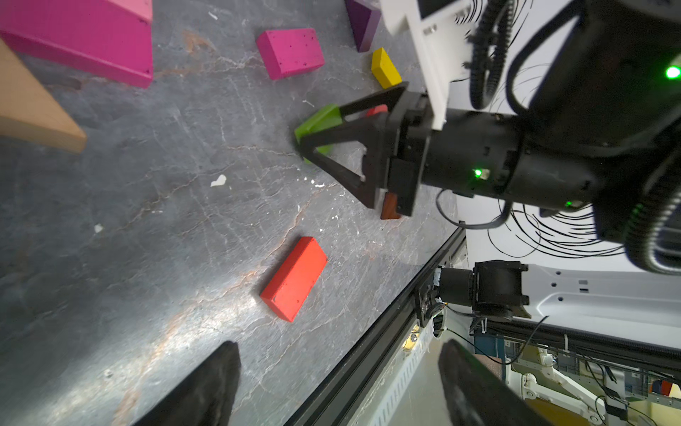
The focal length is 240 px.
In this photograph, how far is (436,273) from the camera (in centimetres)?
45.3

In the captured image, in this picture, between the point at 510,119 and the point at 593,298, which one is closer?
the point at 510,119

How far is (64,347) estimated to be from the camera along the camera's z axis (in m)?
0.105

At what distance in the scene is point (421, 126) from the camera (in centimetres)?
14.9

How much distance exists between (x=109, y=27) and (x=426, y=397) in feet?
1.833

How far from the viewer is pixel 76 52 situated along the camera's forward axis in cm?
10.1

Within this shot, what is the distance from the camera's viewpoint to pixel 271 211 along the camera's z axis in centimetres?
19.2

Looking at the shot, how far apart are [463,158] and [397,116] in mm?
53

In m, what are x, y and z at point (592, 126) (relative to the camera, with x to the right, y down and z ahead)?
(0.121, -0.040, 0.113)

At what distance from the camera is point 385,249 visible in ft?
1.101

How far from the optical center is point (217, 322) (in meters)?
0.156

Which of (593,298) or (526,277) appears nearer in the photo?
(593,298)

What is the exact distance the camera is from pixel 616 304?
0.953ft

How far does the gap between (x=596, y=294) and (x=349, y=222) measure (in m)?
0.331

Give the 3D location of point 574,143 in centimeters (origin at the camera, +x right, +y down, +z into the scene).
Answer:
(12.3, -3.5, 12.4)

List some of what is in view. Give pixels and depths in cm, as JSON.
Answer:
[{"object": "red brick", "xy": [294, 278], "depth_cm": 18.9}, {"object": "green block", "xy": [319, 121], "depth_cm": 21.5}]

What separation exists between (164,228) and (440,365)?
0.501ft
